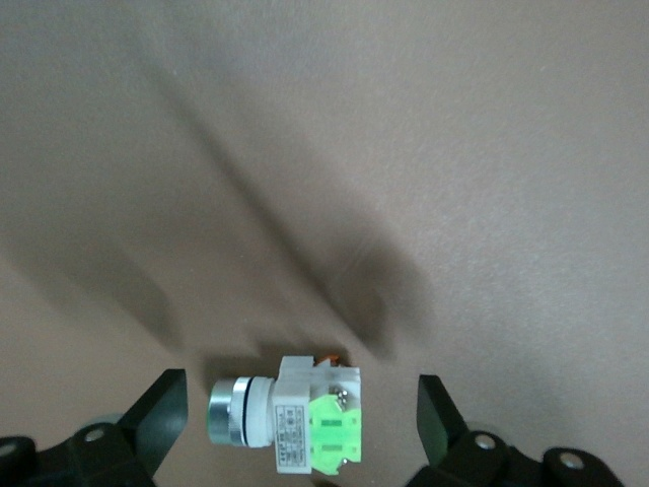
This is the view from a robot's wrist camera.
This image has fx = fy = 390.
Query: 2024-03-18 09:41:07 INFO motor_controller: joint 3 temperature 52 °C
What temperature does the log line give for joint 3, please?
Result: 52 °C
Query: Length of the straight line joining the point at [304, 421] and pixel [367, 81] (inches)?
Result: 5.0 inches
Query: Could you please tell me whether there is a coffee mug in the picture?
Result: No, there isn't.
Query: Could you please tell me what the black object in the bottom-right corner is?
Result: A gripper finger
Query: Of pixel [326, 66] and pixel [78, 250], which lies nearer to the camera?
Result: Pixel [326, 66]
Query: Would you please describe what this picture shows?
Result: A push-button switch component with a silver ring, a white and grey body and a bright green block lies on a plain beige-grey surface between two black gripper fingers.
